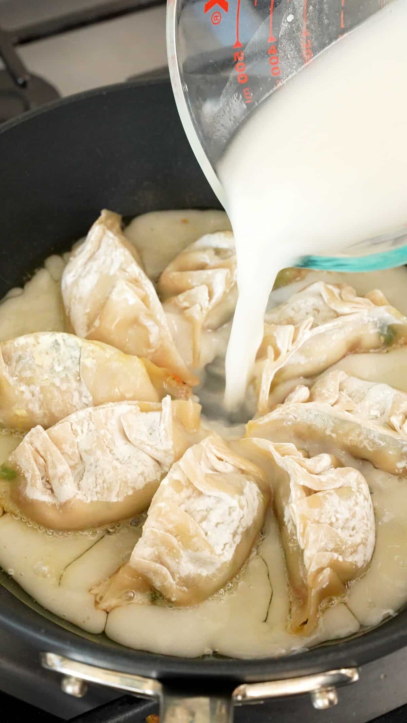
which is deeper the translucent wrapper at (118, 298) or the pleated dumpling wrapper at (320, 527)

the translucent wrapper

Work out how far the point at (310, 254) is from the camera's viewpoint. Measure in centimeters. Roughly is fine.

41 centimeters

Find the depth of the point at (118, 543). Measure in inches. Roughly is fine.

16 inches

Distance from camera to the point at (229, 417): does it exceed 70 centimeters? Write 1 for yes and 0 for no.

0

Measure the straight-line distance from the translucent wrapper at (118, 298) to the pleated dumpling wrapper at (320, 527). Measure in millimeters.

145 millimeters

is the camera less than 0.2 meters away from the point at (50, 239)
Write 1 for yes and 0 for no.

0

